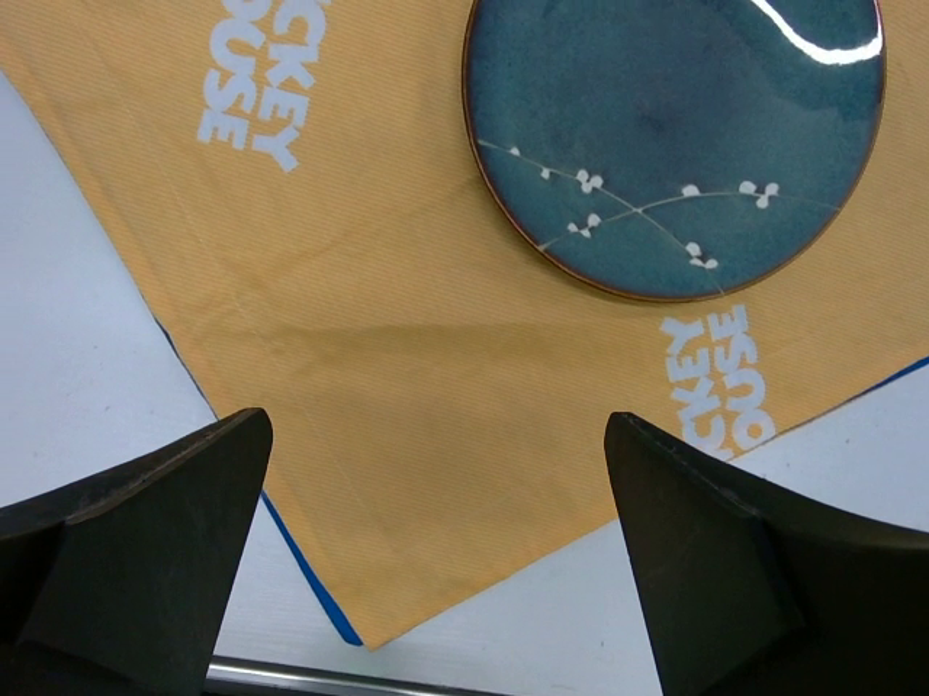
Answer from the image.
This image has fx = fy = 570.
Check whether the plate at pixel (677, 131) sits less than 50 cm away from the jaw tips. Answer yes or no.
Answer: yes
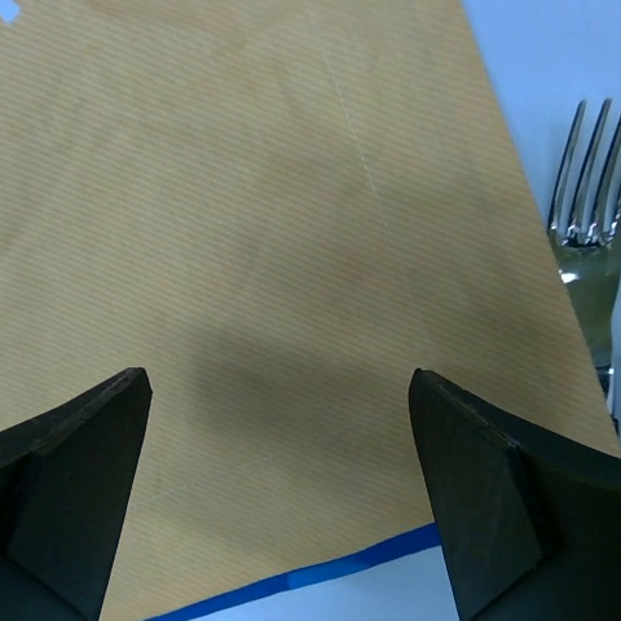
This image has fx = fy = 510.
Check whether the fork at pixel (586, 259) sits less than 30 cm away from the jaw tips. Answer yes or no.
Answer: yes
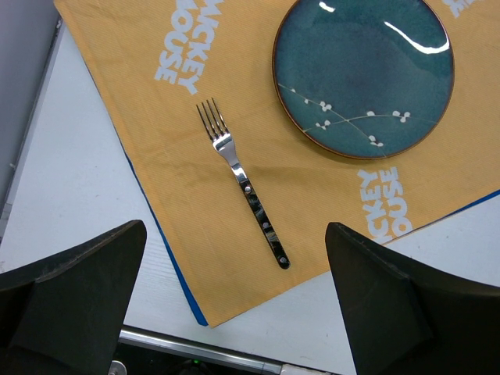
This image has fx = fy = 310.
Check whether the plate at pixel (364, 74) sits less than 60 cm away from the jaw tips. Answer yes or no.
Answer: yes
